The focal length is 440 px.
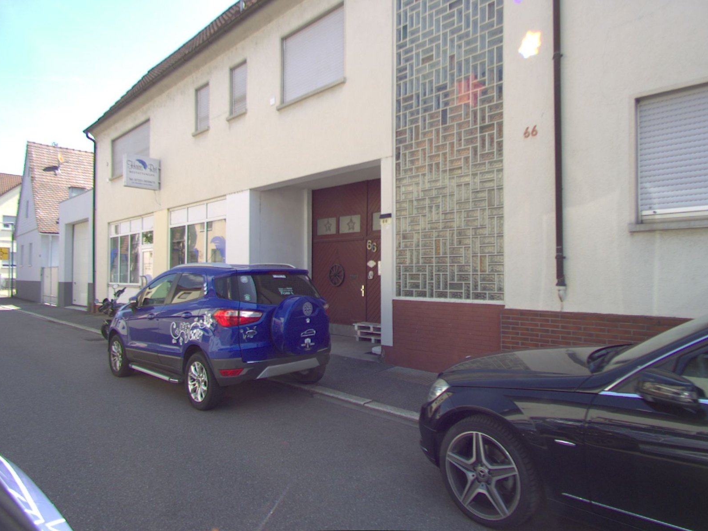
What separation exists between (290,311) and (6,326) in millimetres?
13276

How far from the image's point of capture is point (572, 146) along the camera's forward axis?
5.13 meters

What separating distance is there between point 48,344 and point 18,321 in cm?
672

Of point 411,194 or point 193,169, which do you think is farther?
point 193,169

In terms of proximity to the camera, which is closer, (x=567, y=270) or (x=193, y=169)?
(x=567, y=270)

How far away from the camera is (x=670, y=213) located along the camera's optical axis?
455 centimetres

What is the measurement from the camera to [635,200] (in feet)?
15.4

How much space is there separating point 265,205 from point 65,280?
1523 cm

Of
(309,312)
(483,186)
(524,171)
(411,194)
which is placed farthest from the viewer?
(411,194)

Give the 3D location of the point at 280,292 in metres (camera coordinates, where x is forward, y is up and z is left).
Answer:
(5.79, -0.34, 0.95)

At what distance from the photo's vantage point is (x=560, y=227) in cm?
521

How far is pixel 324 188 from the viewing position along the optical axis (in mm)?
11050

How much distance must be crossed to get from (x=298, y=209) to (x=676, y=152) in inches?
319

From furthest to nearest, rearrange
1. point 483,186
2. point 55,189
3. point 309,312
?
point 55,189 > point 483,186 > point 309,312

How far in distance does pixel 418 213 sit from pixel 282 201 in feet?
15.7

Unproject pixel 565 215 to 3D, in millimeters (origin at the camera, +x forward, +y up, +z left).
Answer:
(5114, 573, -2492)

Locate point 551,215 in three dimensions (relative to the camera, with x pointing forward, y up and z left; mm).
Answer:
(5296, 595, -2407)

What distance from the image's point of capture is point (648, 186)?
4.67m

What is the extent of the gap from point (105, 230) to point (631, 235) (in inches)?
678

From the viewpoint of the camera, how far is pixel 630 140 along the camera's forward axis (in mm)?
4713

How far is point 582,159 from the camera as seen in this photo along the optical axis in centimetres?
503

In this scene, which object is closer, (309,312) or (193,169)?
(309,312)

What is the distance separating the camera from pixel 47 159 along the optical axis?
27.8 metres
